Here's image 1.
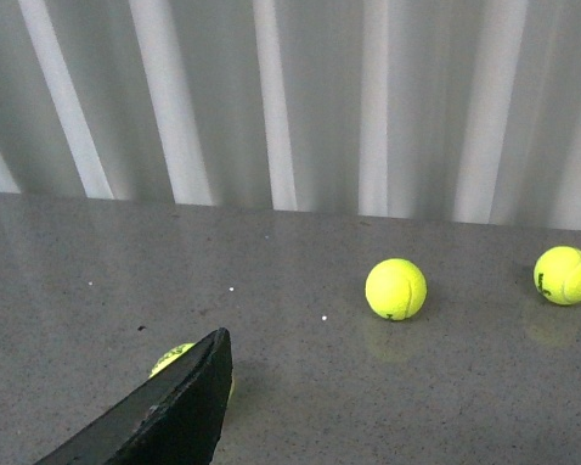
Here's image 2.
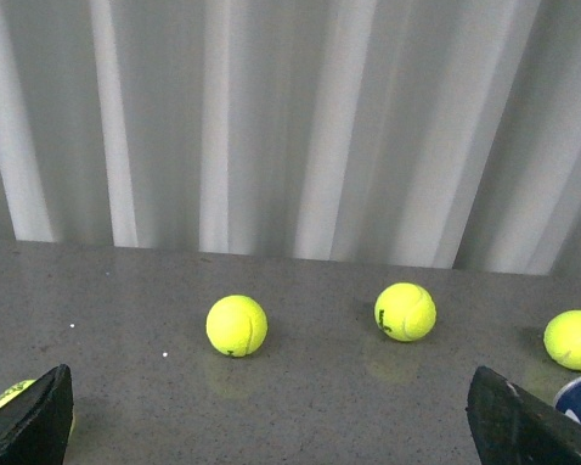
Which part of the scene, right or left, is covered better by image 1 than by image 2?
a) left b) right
a)
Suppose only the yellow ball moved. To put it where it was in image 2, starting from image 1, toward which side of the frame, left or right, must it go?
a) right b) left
b)
